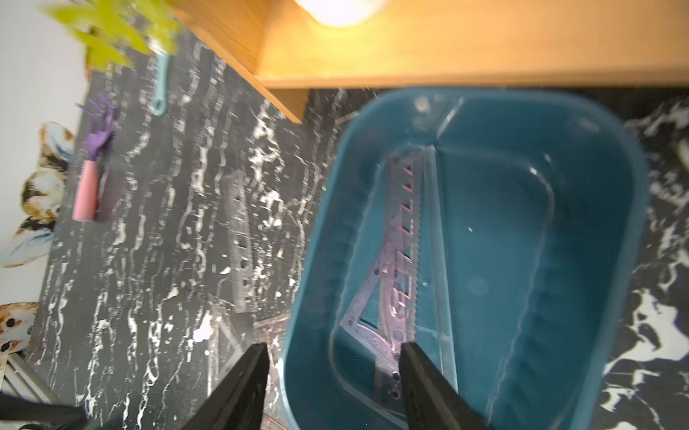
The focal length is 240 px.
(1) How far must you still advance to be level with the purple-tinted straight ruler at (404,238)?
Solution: About 122 mm
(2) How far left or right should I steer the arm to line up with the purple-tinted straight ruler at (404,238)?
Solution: Right 61 mm
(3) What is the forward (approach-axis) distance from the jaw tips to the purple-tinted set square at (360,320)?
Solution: About 96 mm
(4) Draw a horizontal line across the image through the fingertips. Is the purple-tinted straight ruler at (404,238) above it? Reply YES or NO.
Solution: YES
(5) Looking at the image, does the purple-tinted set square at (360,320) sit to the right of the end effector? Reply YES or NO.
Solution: YES
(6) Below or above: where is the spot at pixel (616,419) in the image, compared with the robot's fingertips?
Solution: Below
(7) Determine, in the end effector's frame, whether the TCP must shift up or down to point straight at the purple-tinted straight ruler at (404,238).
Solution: Down
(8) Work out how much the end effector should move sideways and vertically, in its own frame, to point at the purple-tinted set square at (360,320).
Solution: Right 22 mm, down 90 mm
